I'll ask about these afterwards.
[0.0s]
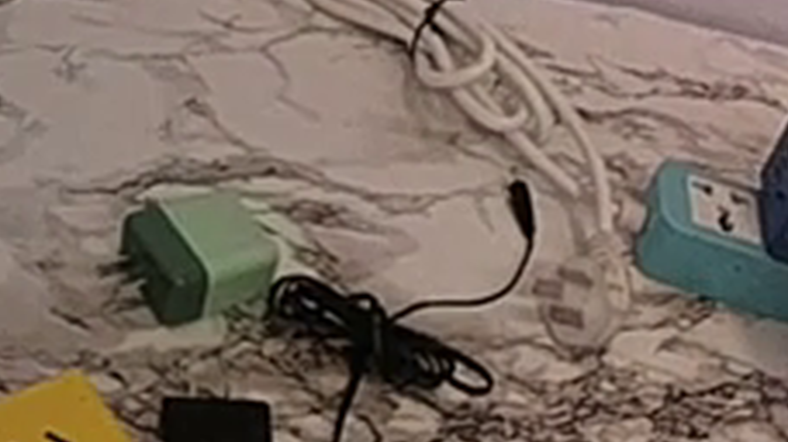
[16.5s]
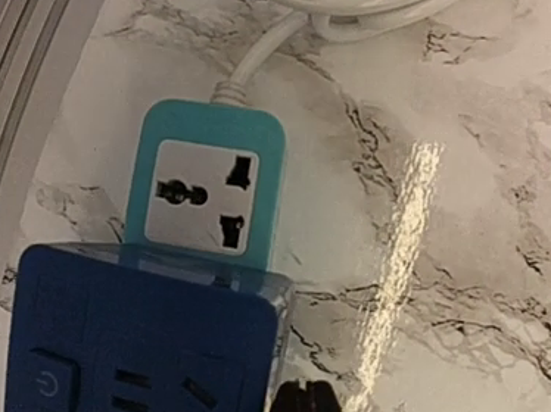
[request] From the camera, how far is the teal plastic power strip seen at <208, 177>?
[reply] Roughly 160 millimetres from the viewpoint.
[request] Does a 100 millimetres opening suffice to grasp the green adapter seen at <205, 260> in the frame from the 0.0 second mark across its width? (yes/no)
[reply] Yes.
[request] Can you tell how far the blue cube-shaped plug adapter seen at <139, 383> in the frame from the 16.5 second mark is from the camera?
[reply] It's roughly 91 millimetres from the lens.
